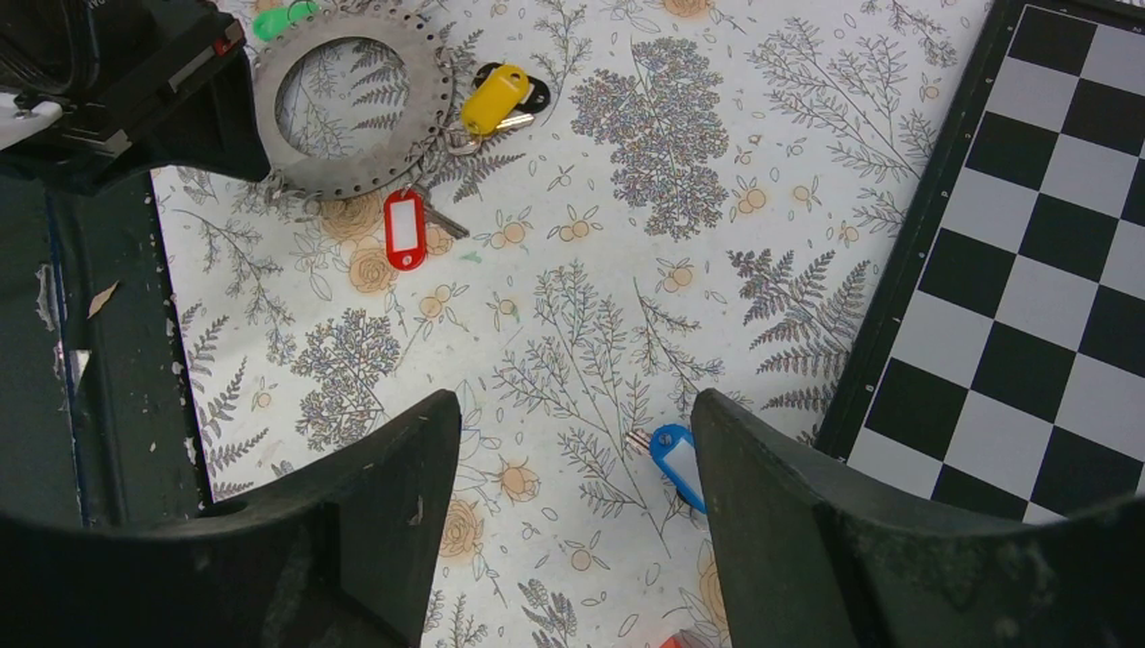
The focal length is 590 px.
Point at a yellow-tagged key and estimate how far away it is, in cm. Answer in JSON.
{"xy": [502, 91], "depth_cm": 32.9}
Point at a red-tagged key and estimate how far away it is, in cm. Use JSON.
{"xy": [403, 205], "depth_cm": 33.2}
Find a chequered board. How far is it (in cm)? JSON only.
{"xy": [1003, 428], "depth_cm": 25.1}
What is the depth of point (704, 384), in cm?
29.0
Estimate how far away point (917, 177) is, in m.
0.31
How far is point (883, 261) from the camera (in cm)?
29.8
